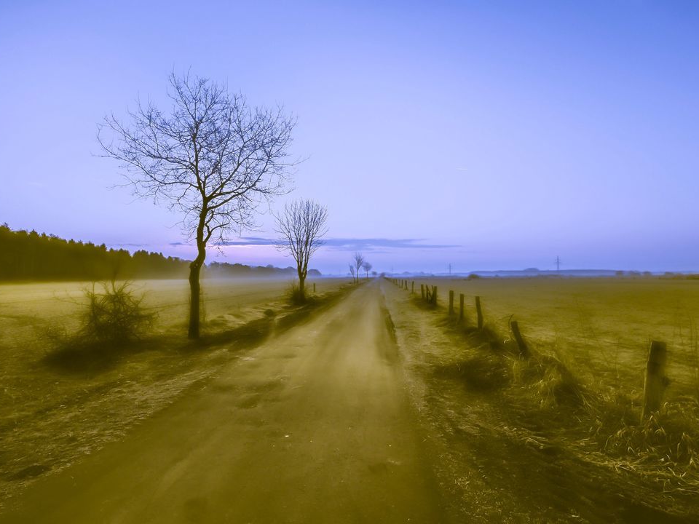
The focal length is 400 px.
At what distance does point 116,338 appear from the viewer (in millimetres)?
12756

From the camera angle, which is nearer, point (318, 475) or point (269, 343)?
point (318, 475)

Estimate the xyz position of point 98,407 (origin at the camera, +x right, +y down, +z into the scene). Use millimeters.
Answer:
(-4452, 2610, 7384)

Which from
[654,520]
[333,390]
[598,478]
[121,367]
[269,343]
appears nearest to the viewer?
[654,520]

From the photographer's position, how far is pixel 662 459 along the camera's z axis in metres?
4.65

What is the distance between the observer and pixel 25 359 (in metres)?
11.0

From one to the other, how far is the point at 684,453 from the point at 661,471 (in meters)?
0.63

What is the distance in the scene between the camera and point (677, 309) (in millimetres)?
27703

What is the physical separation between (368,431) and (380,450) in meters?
0.70

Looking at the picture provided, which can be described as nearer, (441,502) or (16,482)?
(441,502)

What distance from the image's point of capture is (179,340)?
13.9 meters

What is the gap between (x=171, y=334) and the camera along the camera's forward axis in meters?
14.8

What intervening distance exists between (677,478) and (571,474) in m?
1.13

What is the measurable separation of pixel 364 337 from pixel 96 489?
11029 mm

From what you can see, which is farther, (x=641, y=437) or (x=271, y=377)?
(x=271, y=377)

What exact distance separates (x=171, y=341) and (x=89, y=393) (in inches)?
211

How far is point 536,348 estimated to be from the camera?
1038 cm

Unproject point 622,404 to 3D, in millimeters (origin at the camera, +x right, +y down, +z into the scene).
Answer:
(4502, 2357, 6242)

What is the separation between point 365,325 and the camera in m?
18.3

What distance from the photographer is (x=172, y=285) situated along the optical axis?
7868 cm

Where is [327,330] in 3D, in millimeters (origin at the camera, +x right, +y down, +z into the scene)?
(-885, 2905, 16807)

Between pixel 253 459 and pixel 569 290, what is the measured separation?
67931 millimetres

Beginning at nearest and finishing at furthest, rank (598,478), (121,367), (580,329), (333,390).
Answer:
(598,478)
(333,390)
(121,367)
(580,329)
